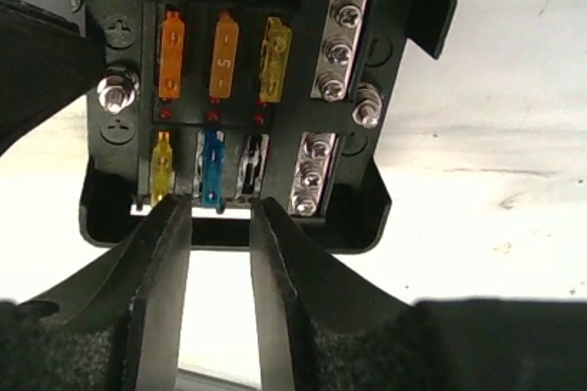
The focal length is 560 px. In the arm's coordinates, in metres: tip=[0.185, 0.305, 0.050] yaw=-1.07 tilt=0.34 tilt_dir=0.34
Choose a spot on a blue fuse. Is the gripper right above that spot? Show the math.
Blue fuse: at (212, 156)
Going straight down, the gripper lands at: (207, 181)
Error right in the image ≈ 0.002 m
Error up in the image ≈ 0.007 m
Image right, in the arm's axes = (cos(yaw), sin(yaw)) = (cos(-1.07), sin(-1.07)) = (0.480, -0.877)
Image up, in the arm's axes = (-sin(yaw), cos(yaw)) = (0.877, 0.480)
Move = error right × image right + error up × image up = 0.002 × (0.480, -0.877) + 0.007 × (0.877, 0.480) = (0.007, 0.002) m
Goal = tip + move = (0.185, 0.305) + (0.007, 0.002) = (0.192, 0.307) m
Distance to move = √(0.007² + 0.002²) = 0.007 m
Lined up (within 0.02 m)? 0.007 < 0.02, so yes
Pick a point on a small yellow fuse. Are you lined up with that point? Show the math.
Small yellow fuse: at (275, 46)
Going straight down, the gripper lands at: (207, 181)
Error right in the image ≈ 0.018 m
Error up in the image ≈ 0.041 m
Image right, in the arm's axes = (cos(yaw), sin(yaw)) = (cos(-1.07), sin(-1.07)) = (0.480, -0.877)
Image up, in the arm's axes = (-sin(yaw), cos(yaw)) = (0.877, 0.480)
Move = error right × image right + error up × image up = 0.018 × (0.480, -0.877) + 0.041 × (0.877, 0.480) = (0.045, 0.004) m
Goal = tip + move = (0.185, 0.305) + (0.045, 0.004) = (0.230, 0.309) m
Distance to move = √(0.045² + 0.004²) = 0.045 m
Lined up (within 0.02 m)? 0.045 ≥ 0.02, so no
